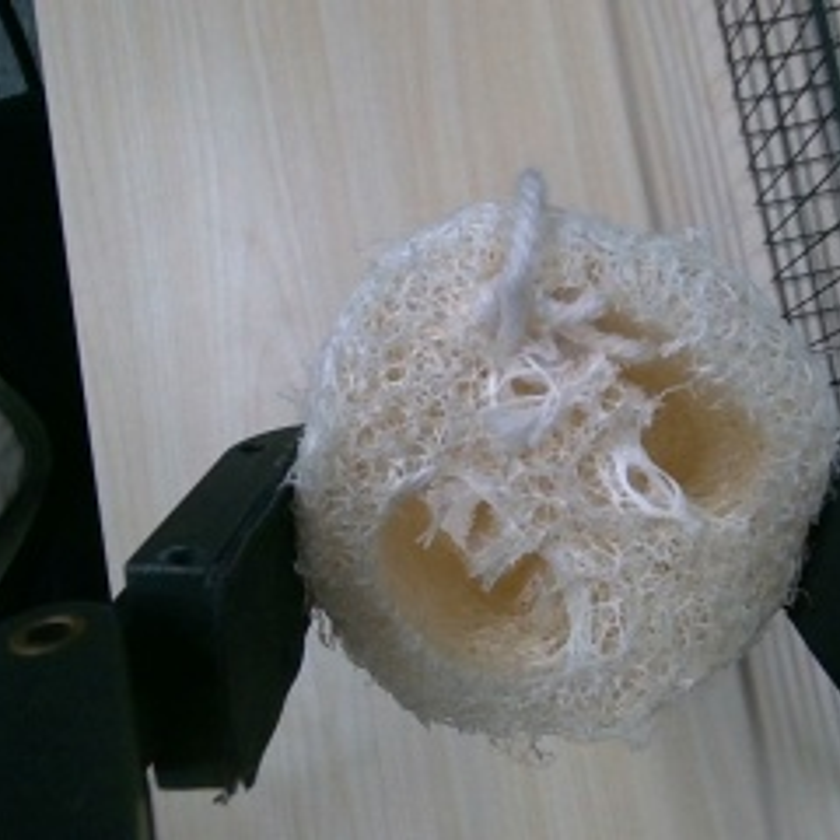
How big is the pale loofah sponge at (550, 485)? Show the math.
Real span: about 5.0 cm
Edge pixels: (452, 724), (652, 239)
Apparent span = sqrt((652 - 452)^2 + (724 - 239)^2) = 525 px
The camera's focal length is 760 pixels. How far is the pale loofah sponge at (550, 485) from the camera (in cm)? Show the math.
Depth = focal length * real span / apparent span = 760 * 5.0 / 525 = 7.2 cm
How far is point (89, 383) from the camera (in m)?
0.272
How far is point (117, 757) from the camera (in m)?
0.050
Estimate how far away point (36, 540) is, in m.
0.372
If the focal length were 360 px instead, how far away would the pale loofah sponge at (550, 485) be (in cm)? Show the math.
Depth = focal length * real span / apparent span = 360 * 5.0 / 525 = 3.4 cm
